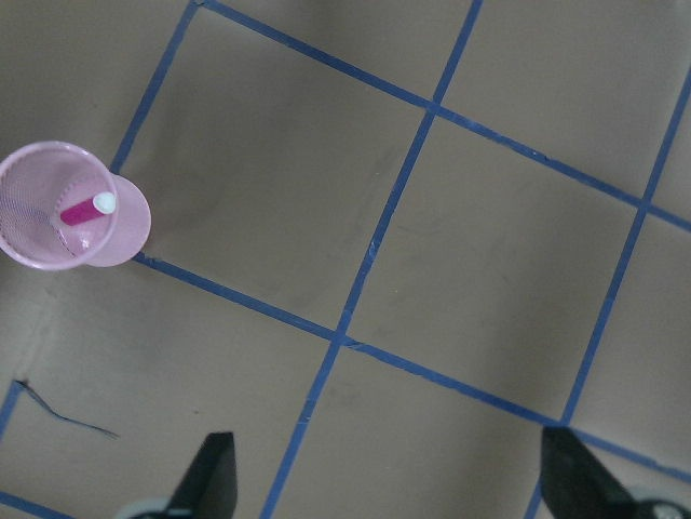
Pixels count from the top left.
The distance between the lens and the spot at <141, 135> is 457 mm.
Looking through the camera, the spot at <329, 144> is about 474 mm away.
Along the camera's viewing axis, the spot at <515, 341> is 487 mm out.
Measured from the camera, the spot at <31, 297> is 444 mm away.
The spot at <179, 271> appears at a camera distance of 457 mm.
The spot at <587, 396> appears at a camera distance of 493 mm.
